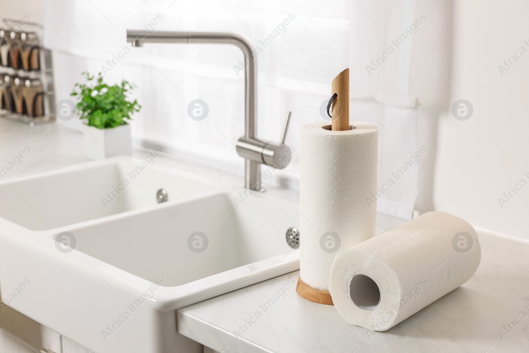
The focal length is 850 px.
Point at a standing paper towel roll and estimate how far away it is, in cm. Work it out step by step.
Position in the image: (334, 195)
Opposite edges: (318, 288), (351, 120)
Span in pixels = √((351 − 318)² + (288 − 120)²) = 171 px
Physical span ≈ 20.7 cm
Depth = focal length × physical span / span in pixels = 850 × 20.7 / 171 = 102.9 cm
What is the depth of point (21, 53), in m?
2.086
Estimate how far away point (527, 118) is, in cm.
121.0
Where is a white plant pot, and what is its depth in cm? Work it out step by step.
Position in the image: (107, 142)
Opposite edges: (84, 143), (132, 140)
Span in pixels = √((132 − 84)² + (143 − 140)²) = 48 px
Physical span ≈ 9.4 cm
Depth = focal length × physical span / span in pixels = 850 × 9.4 / 48 = 166.5 cm
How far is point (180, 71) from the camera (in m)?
1.703
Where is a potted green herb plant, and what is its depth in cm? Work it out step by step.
Position in the image: (105, 116)
Opposite edges: (98, 74), (112, 155)
Span in pixels = √((112 − 98)² + (155 − 74)²) = 82 px
Physical span ≈ 16.5 cm
Depth = focal length × physical span / span in pixels = 850 × 16.5 / 82 = 171.0 cm
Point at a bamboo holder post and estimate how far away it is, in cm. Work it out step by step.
Position in the image: (341, 101)
Opposite edges: (340, 130), (342, 71)
Span in pixels = √((342 − 340)² + (130 − 71)²) = 59 px
Physical span ≈ 7.2 cm
Depth = focal length × physical span / span in pixels = 850 × 7.2 / 59 = 103.7 cm
